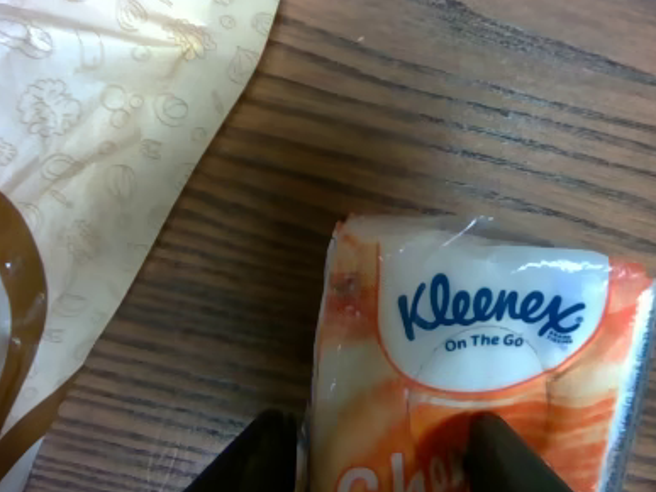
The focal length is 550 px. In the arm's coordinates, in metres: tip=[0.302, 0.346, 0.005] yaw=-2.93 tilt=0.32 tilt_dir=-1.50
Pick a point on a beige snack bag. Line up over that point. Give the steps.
Beige snack bag: pixel (46, 83)
Where the gripper would land: (385, 442)
Gap right in the image ≈ -0.050 m
Gap up in the image ≈ 0.059 m
Image right, in the arm's axes = (cos(yaw), sin(yaw)) = (cos(-2.93), sin(-2.93)) = (-0.978, -0.210)
Image up, in the arm's axes = (-sin(yaw), cos(yaw)) = (0.210, -0.978)
Move = gap right × image right + gap up × image up = -0.050 × (-0.978, -0.210) + 0.059 × (0.210, -0.978) = (0.061, -0.047) m
New position = tip + move = (0.302, 0.346) + (0.061, -0.047) = (0.363, 0.299) m
Length of the move = √(0.061² + (-0.047)²) = 0.077 m
Already lined up (within 0.02 m)? 0.077 ≥ 0.02, so no
